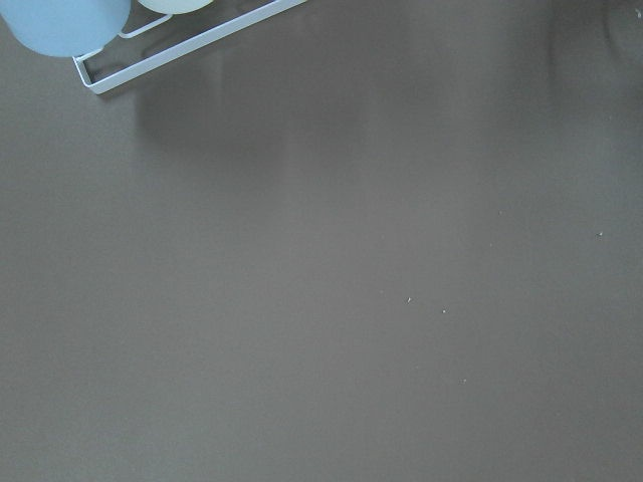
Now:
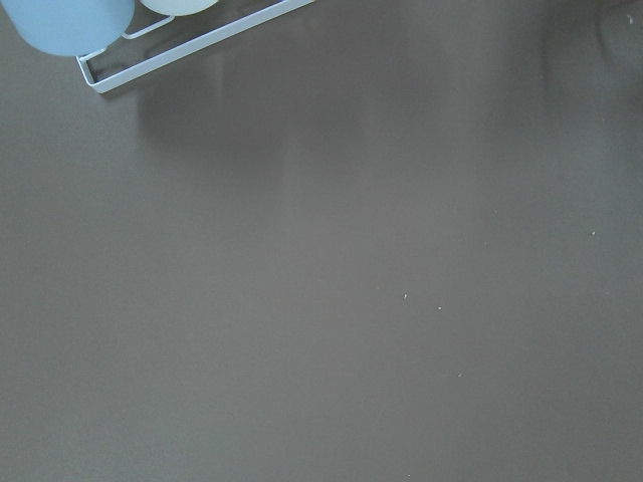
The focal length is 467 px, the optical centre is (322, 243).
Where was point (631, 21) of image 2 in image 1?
[639, 15]
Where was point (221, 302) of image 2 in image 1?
[222, 306]
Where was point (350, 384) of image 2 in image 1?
[353, 388]
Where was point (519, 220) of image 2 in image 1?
[525, 220]
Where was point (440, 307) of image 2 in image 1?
[445, 310]
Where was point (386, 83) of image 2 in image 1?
[388, 82]
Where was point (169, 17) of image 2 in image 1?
[166, 16]
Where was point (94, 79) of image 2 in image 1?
[92, 80]
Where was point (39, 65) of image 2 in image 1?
[35, 66]
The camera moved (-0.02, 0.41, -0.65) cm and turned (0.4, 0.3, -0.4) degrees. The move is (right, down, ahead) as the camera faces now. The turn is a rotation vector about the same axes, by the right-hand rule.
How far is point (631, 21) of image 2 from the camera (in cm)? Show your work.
In image 1: (639, 15)
Lens distortion: small
Without the rotation = (639, 15) rotated by (-0.4, -0.3, 0.4) degrees = (636, 22)
Shift in x = 636 - 631 = 5 px, too small to triangulate
Depth by eye ≈ 36.9 cm
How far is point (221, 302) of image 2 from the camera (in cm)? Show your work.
In image 1: (222, 306)
Lens distortion: small
Without the rotation = (222, 306) rotated by (-0.4, -0.3, 0.4) degrees = (219, 309)
Shift in y = 309 - 302 = 7 px, too small to triangulate
Depth by eye ≈ 35.9 cm
